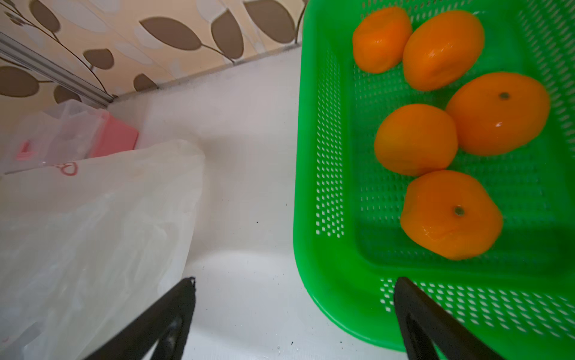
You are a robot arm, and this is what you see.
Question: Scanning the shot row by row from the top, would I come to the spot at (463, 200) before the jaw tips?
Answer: Yes

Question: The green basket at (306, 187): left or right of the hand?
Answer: Right

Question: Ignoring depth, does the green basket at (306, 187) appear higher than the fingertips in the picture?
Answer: Yes

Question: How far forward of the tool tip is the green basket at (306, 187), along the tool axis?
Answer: Approximately 0.107 m

